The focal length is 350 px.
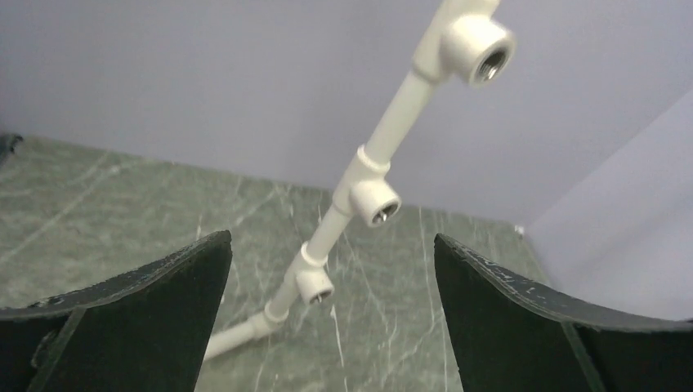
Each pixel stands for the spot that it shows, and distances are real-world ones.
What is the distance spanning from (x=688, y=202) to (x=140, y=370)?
0.959 m

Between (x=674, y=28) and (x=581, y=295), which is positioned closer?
(x=674, y=28)

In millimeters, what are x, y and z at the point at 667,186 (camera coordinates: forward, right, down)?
(735, 678, -24)

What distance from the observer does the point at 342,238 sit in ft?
2.287

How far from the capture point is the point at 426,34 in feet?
0.817

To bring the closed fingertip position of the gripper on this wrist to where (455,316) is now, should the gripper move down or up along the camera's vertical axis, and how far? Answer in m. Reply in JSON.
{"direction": "down", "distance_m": 0.022}

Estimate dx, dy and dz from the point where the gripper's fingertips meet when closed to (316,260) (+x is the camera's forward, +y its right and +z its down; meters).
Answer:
(0.247, -0.026, 0.052)

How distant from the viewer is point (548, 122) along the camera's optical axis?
2.421 ft

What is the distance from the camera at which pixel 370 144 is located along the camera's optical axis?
12.04 inches

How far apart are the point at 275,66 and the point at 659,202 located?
830mm

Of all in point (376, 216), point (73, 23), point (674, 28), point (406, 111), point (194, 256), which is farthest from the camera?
point (674, 28)

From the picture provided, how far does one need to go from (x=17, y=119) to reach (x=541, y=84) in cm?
89.9

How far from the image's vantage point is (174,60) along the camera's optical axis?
1.721 feet

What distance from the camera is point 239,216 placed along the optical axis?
630 mm

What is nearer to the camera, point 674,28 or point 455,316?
point 455,316

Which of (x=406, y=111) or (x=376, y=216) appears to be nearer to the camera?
(x=406, y=111)

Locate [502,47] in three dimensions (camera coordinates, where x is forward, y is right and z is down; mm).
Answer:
(221, 99, -95)

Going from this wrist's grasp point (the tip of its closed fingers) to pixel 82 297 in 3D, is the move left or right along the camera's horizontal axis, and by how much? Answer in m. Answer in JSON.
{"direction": "left", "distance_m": 0.054}

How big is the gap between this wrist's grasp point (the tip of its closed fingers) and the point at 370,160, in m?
0.169

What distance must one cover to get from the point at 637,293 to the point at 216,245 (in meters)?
0.933

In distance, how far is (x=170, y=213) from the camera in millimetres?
576

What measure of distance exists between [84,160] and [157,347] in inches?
24.72

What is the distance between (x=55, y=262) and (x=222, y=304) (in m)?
0.220

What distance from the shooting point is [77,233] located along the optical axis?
1.620 feet

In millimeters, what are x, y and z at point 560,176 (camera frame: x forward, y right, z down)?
(875, 536, -53)

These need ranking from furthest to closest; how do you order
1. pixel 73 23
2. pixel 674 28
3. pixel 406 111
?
pixel 674 28
pixel 73 23
pixel 406 111

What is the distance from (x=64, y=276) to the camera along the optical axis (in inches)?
17.72
